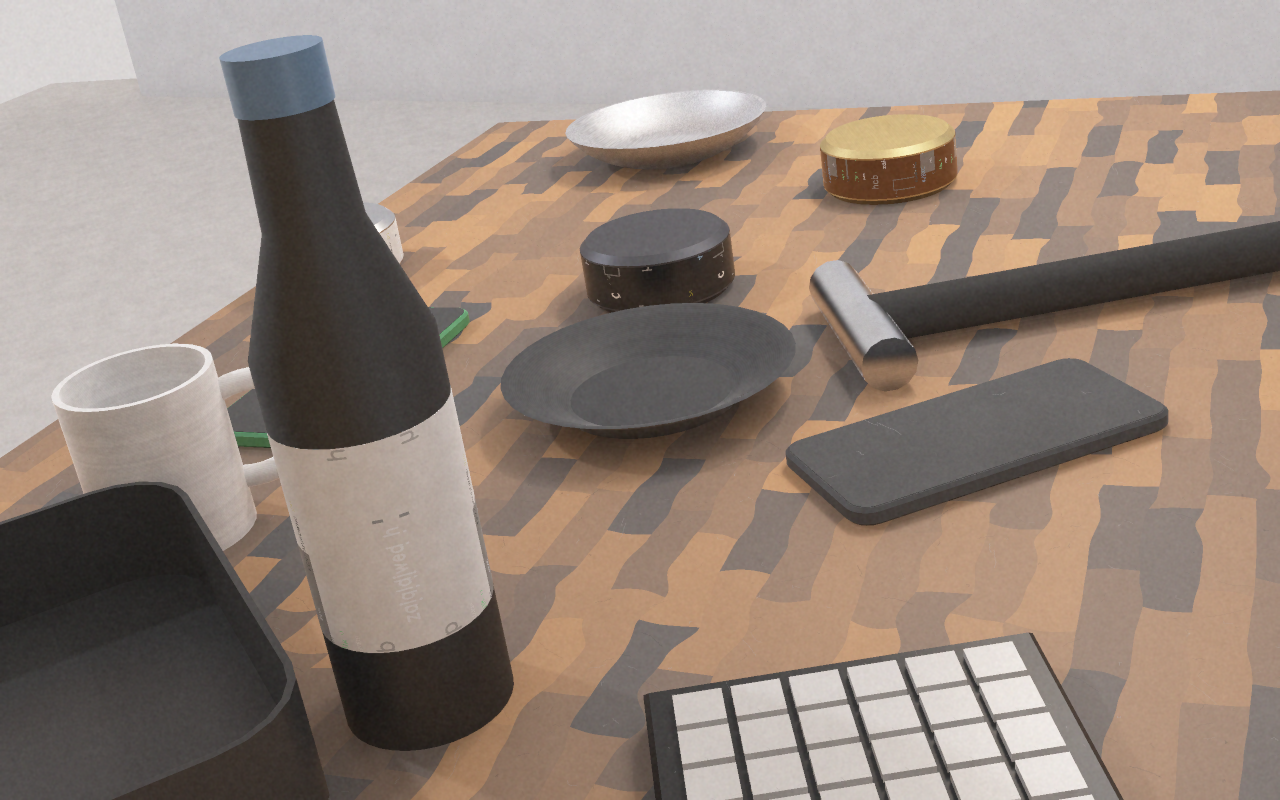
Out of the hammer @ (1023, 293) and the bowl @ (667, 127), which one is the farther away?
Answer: The bowl, I'd say.
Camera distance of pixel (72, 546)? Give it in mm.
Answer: Approximately 624 millimetres.
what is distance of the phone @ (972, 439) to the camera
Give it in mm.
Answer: 635 millimetres, roughly.
